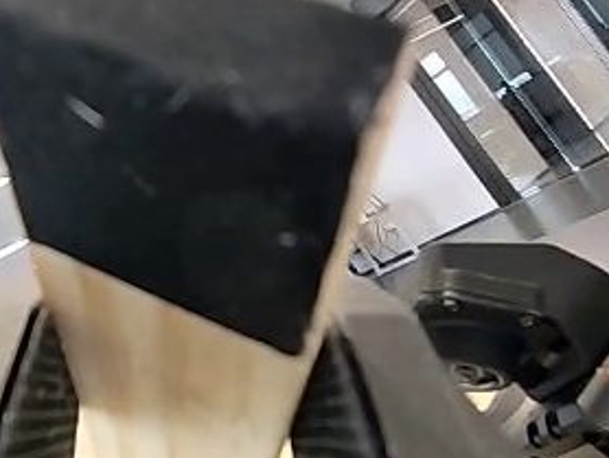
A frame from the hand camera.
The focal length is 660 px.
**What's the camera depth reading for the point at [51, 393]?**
I'd say 7.1 cm.

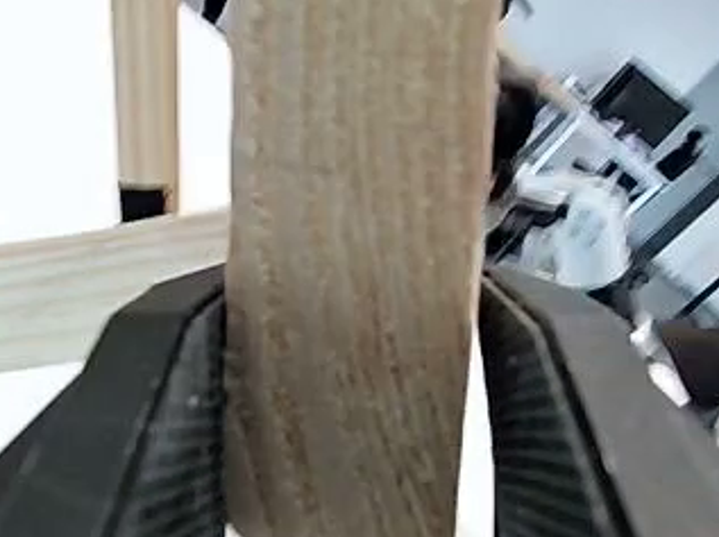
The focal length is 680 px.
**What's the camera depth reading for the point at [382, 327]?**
I'd say 8.1 cm.

